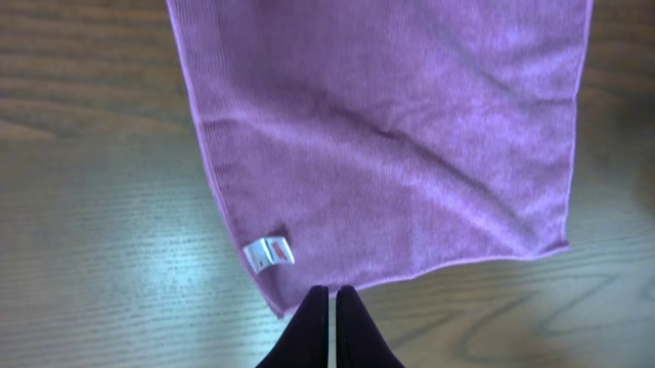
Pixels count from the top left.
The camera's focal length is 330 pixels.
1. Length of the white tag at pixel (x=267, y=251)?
approx. 0.030 metres
